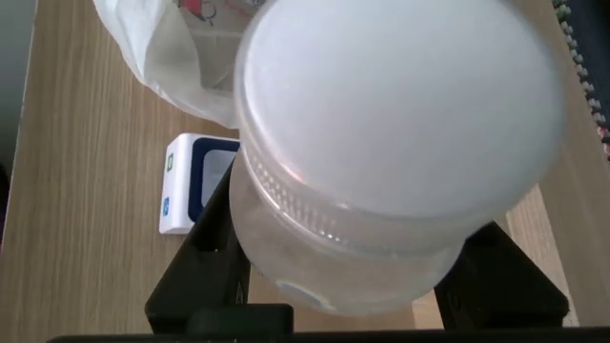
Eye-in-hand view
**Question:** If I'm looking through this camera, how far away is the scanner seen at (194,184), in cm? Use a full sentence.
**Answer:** From the lens, the scanner seen at (194,184) is about 29.2 cm away.

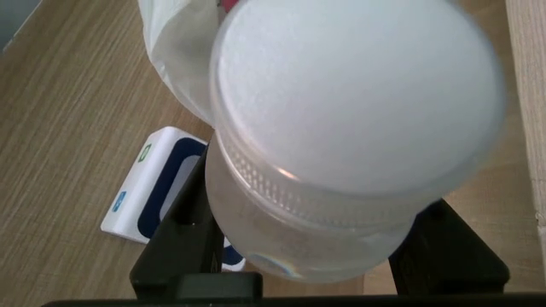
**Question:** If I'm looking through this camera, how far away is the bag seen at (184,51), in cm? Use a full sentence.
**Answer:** From the lens, the bag seen at (184,51) is about 24.6 cm away.

